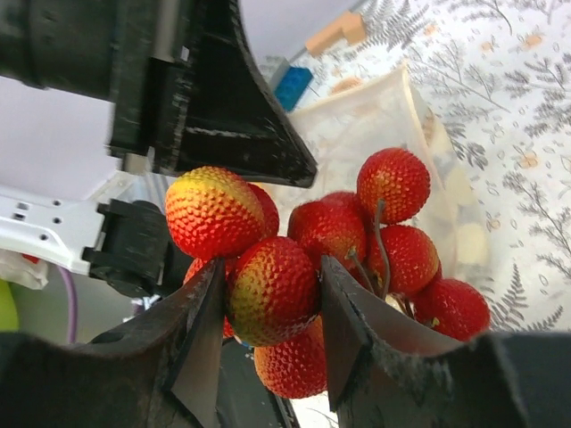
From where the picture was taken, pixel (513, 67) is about 394 millimetres away.
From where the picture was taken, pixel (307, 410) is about 347 millimetres away.
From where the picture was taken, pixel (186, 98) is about 158 millimetres away.
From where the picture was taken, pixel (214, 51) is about 161 millimetres away.
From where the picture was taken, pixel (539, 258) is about 310 millimetres away.
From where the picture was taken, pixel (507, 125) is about 371 millimetres away.
